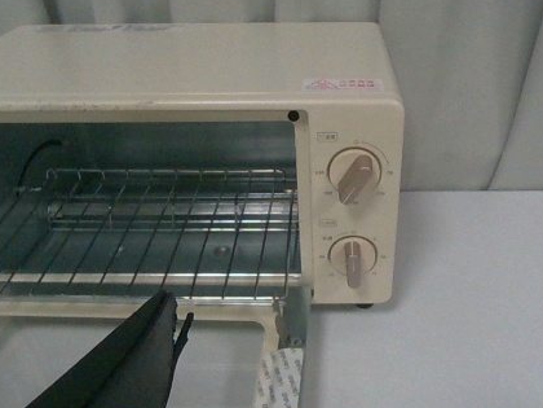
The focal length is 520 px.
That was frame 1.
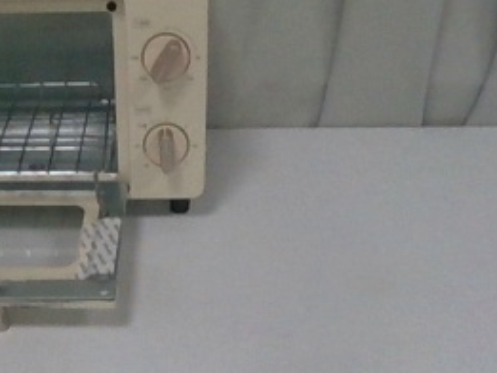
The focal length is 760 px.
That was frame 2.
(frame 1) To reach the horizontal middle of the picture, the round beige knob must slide left.
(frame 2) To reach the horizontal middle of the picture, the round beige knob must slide right.
